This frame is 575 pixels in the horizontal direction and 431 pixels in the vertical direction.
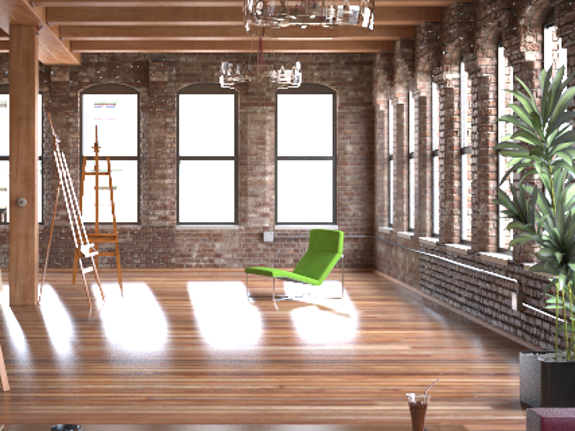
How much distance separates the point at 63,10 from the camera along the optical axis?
1287 centimetres

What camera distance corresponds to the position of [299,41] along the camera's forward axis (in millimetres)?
16048

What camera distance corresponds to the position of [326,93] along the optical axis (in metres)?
18.2

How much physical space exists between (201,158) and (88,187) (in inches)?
69.9

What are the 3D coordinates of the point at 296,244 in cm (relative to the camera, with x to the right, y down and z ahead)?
(13, 43, 1806)

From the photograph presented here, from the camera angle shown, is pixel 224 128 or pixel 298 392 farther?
pixel 224 128

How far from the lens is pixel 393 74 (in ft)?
53.0

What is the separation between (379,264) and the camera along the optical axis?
58.0ft

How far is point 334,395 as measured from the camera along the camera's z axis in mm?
7831

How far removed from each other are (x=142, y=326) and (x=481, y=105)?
3.92m

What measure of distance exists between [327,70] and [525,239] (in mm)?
10741

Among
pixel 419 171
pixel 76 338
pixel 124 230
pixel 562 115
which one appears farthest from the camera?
pixel 124 230

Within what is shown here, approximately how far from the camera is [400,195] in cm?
1619

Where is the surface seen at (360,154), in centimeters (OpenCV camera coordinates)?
(108, -93, 1810)

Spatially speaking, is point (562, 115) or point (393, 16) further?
point (393, 16)

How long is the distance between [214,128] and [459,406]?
1104cm

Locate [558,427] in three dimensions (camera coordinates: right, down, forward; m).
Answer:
(0.91, 0.72, 4.18)

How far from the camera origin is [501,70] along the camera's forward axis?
11.7m

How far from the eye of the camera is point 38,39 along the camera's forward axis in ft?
43.1

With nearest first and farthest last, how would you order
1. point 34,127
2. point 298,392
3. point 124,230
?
point 298,392
point 34,127
point 124,230

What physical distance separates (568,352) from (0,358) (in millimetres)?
3604

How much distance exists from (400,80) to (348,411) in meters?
9.34
